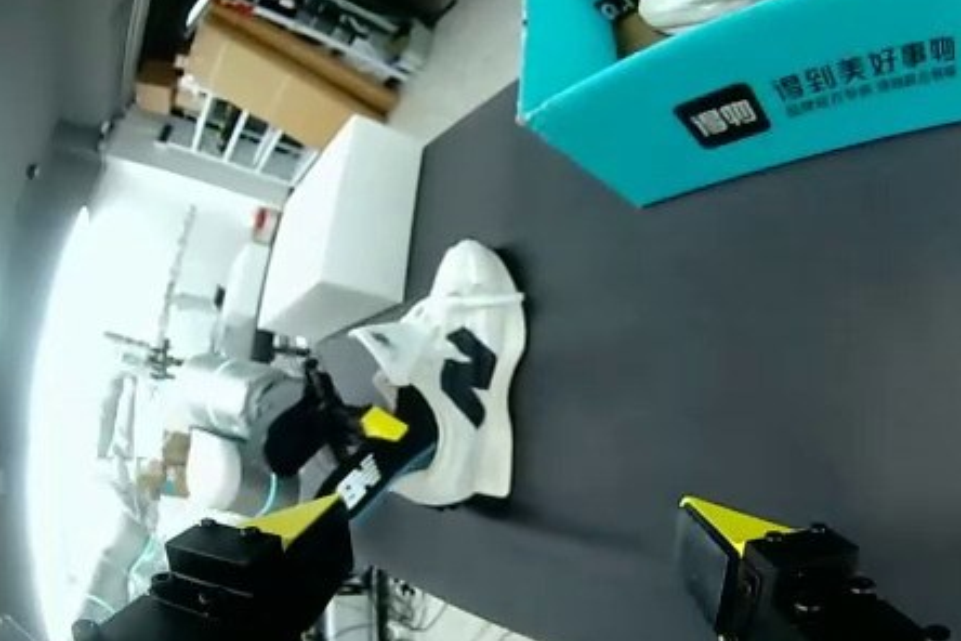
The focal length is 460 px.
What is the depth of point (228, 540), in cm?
7.0
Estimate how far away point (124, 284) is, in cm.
327.2
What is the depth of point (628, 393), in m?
0.376
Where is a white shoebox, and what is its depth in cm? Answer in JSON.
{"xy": [336, 271], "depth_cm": 60.6}
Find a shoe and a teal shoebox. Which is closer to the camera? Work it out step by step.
Shoe: at (457, 347), depth ≈ 44.8 cm
Teal shoebox: at (823, 83), depth ≈ 20.8 cm
Depths: 20.8 < 44.8
Closer to the camera: teal shoebox
